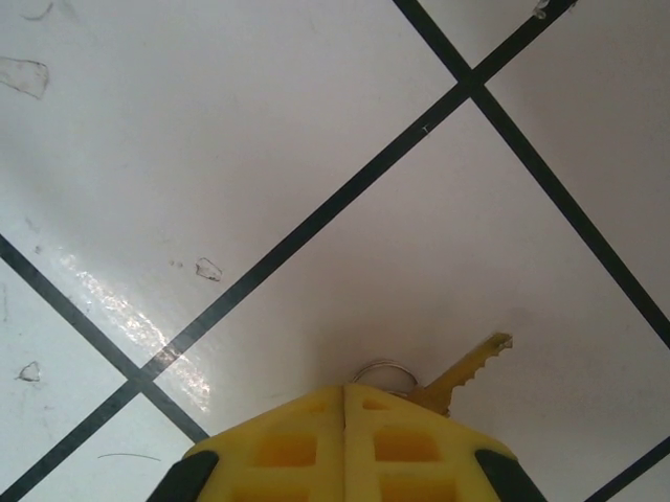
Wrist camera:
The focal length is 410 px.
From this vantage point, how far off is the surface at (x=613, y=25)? That's 87 mm.
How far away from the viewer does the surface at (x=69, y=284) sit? Around 92 mm.
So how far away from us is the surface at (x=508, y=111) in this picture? Estimated at 89 mm.
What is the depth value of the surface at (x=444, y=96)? Approximately 89 mm.
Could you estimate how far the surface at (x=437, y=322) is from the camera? That's 96 mm.
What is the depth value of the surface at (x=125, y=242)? 91 mm, roughly.
